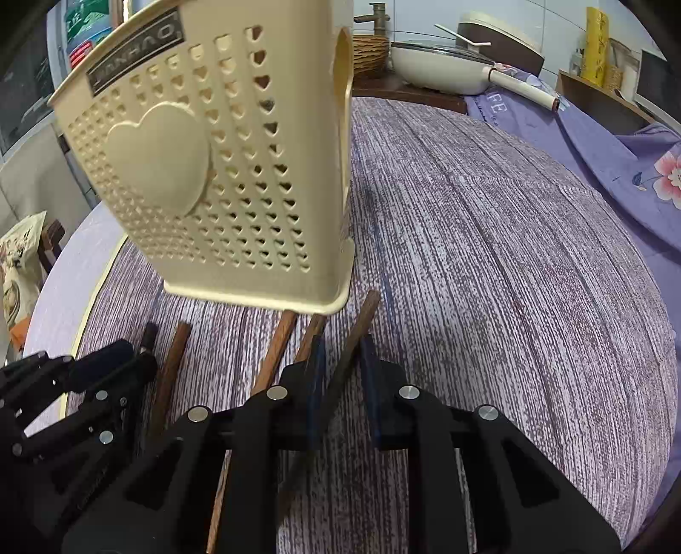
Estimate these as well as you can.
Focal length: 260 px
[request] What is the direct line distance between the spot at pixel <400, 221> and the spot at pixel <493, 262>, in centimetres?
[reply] About 7.5 centimetres apart.
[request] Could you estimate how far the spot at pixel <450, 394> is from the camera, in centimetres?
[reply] The depth is 11.1 centimetres.
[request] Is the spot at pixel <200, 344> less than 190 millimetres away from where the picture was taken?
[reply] Yes
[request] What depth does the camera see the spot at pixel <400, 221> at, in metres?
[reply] 0.190 metres or so.
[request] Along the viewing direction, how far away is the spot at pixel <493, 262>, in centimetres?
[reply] Around 16.1 centimetres.
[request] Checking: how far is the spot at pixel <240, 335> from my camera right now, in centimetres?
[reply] 13.8 centimetres, roughly.
